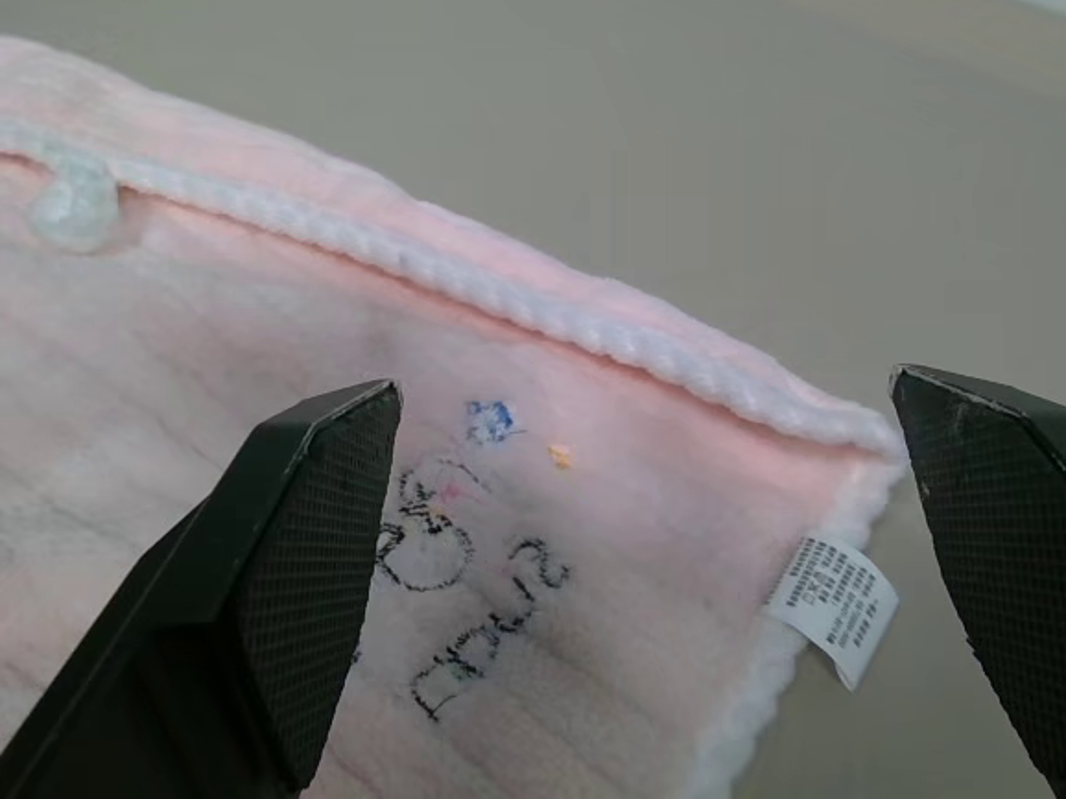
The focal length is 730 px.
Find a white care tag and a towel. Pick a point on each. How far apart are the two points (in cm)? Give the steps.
White care tag: at (834, 595), depth: about 14.7 cm
Towel: at (613, 480), depth: about 16.3 cm
Gap in the image plane: about 4.9 cm
Depth gap = 16.3 - 14.7 = 1.6 cm
Straight-line distance = sqrt(gap in the image plane^2 + depth gap^2) = sqrt(4.9^2 + 1.6^2) = 5.2 cm
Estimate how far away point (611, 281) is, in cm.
20.8
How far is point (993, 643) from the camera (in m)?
0.078
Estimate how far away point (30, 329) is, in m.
0.172
